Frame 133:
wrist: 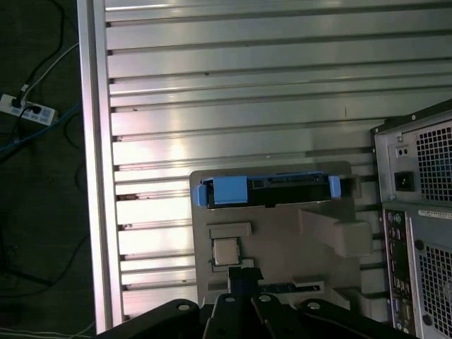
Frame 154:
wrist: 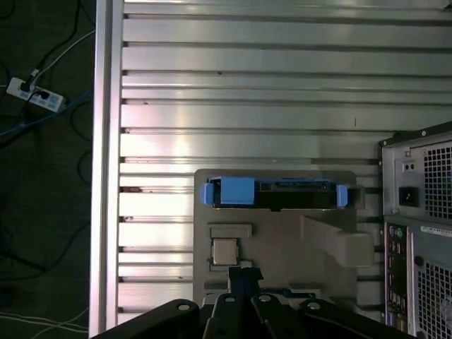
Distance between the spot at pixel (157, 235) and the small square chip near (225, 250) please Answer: ~3.7 inches
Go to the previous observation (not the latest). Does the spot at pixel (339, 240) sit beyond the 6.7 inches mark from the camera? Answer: Yes
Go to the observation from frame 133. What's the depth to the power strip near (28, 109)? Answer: ~46.7 inches
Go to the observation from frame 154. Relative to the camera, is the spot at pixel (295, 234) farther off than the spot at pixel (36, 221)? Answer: No
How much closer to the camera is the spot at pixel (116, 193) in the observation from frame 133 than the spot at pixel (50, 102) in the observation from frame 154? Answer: 32.2 inches
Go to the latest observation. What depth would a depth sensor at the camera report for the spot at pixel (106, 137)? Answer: ~15.0 inches
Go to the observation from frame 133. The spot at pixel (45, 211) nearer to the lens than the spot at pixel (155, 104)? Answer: No
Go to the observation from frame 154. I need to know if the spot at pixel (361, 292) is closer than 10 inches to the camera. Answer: No
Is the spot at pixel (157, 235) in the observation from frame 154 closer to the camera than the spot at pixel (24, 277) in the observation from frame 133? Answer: Yes
